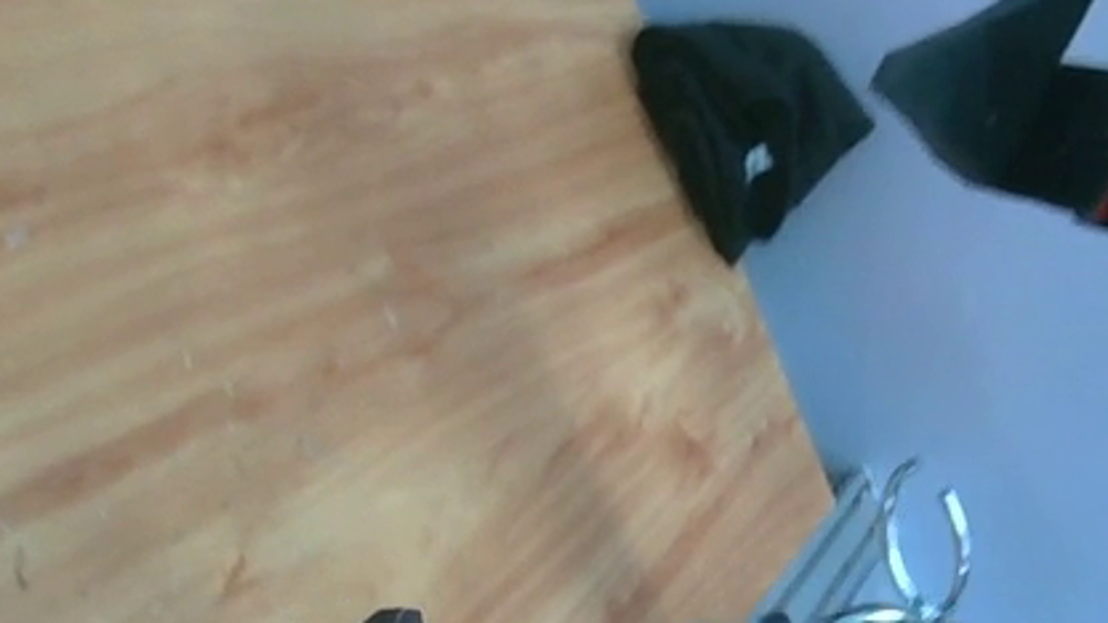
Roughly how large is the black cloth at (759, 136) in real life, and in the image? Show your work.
True size ≈ 14.6 cm
Edges: (682, 24), (803, 199)
Size in the image = sqrt((803 - 682)^2 + (199 - 24)^2) = 213 px
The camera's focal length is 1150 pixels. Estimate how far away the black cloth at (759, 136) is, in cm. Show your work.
Distance from the camera = focal length * true size / size in the image = 1150 * 14.6 / 213 = 78.8 cm
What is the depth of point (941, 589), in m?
0.95
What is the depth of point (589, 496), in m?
0.65
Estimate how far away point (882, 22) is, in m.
0.79
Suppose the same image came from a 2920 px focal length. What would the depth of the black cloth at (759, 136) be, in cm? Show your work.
Distance from the camera = focal length * true size / size in the image = 2920 * 14.6 / 213 = 200.2 cm
